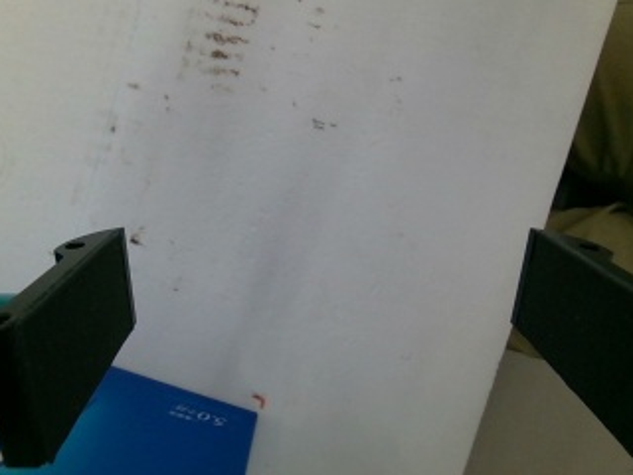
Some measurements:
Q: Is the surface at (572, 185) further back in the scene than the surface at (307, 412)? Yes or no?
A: yes
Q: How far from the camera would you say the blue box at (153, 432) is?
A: It's roughly 22.5 centimetres from the lens.
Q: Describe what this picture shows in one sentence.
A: Two black gripper jaws reach in from the left and right over a white surface with dark smudges, with a blue item bearing pale printed text at the bottom left.
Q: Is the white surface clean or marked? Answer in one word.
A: Marked
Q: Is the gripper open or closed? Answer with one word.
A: Open
